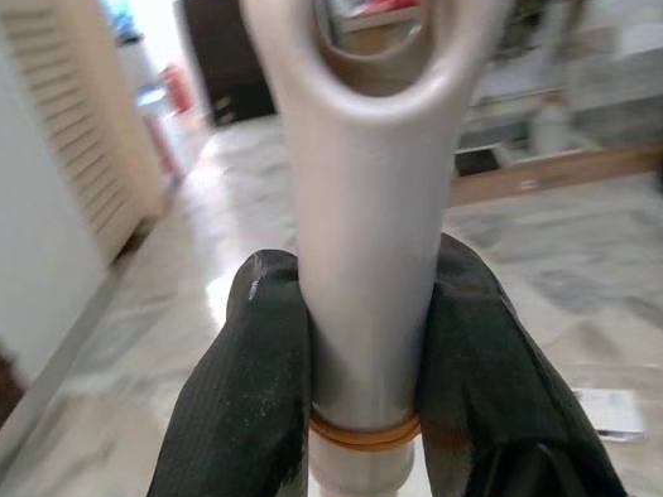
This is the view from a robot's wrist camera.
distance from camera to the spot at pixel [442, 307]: 79 mm
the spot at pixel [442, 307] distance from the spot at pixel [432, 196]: 17 mm
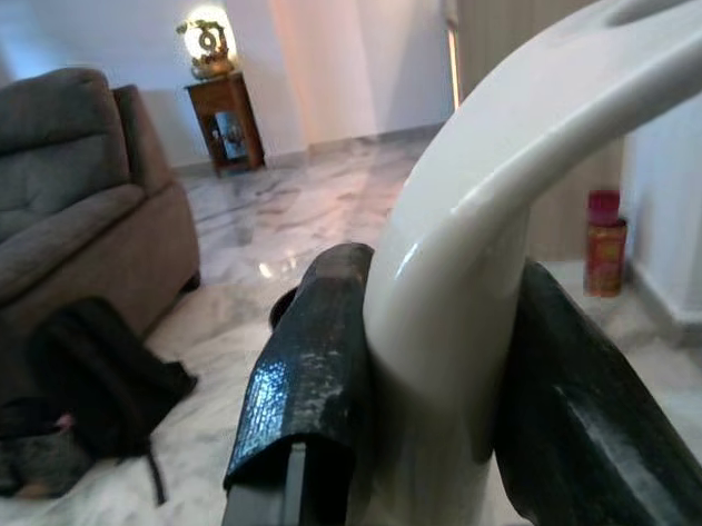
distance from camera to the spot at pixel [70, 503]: 1050 mm
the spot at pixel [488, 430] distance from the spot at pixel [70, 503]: 1297 mm
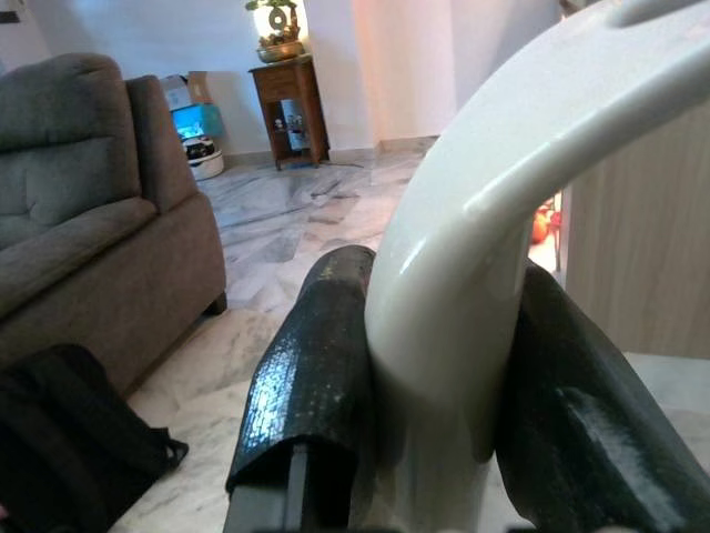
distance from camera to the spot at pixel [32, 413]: 873 mm
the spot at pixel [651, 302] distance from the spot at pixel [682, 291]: 64 mm
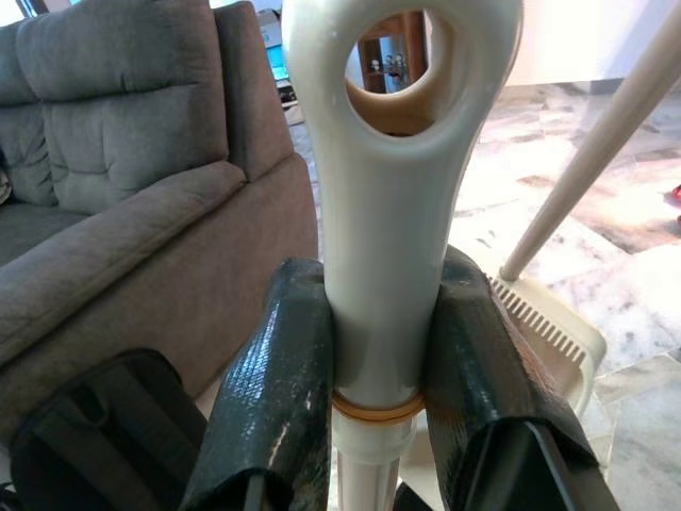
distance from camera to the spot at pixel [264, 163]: 1024 mm
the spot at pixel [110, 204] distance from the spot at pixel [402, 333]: 1138 mm
